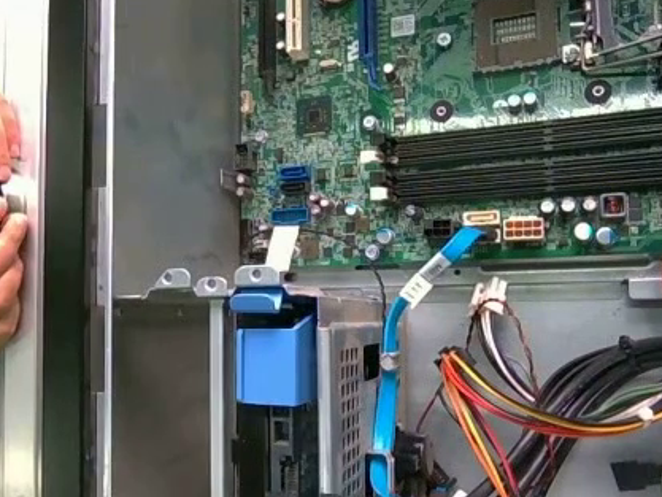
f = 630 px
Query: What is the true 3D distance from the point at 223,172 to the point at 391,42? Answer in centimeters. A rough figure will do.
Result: 12 cm
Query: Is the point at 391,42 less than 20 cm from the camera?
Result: no
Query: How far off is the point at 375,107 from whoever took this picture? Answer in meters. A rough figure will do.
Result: 0.36 m
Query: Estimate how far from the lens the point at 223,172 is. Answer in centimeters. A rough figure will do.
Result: 37 cm
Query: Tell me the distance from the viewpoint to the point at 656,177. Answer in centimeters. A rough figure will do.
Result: 31 cm
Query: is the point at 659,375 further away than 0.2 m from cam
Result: yes
